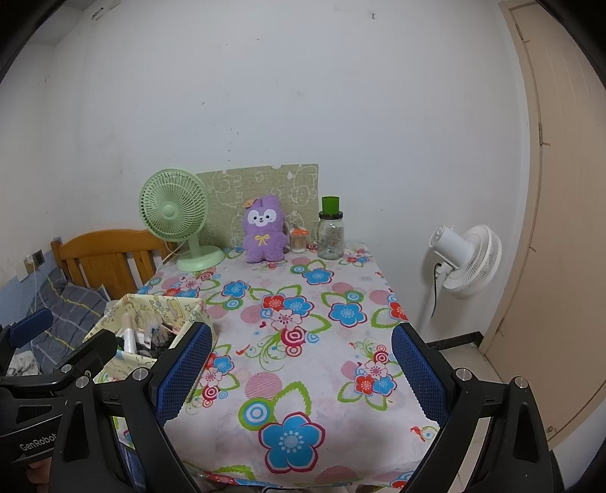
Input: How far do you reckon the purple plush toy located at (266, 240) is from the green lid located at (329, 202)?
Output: 21.8 centimeters
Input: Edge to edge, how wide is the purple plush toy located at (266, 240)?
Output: 12.6 centimeters
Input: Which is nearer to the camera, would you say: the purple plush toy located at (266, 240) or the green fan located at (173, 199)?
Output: the green fan
